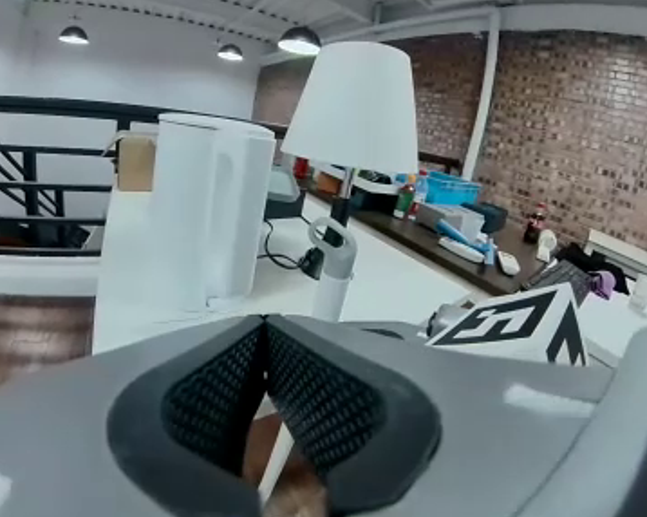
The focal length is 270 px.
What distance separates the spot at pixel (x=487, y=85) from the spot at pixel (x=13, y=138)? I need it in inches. About 255.1 in
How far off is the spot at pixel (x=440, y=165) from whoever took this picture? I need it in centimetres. About 276.0 cm
